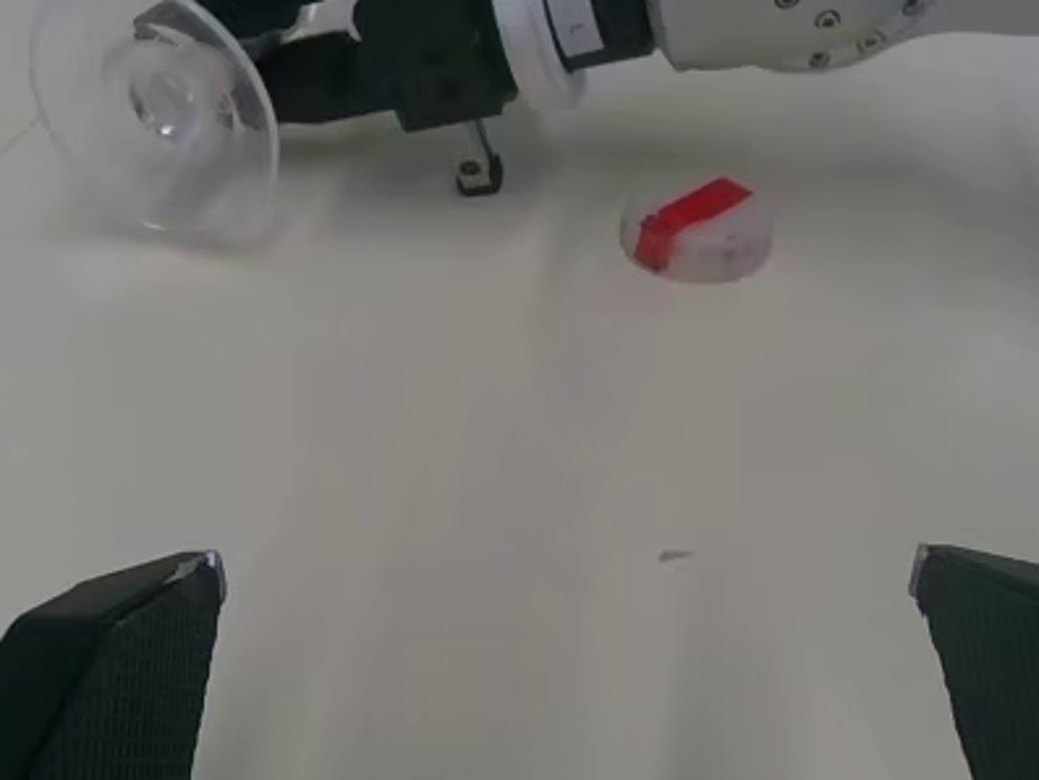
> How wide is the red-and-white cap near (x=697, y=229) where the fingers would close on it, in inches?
1.0 in.
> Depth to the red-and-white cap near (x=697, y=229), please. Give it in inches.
10.5 in.
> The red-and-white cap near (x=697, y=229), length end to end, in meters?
0.039 m.
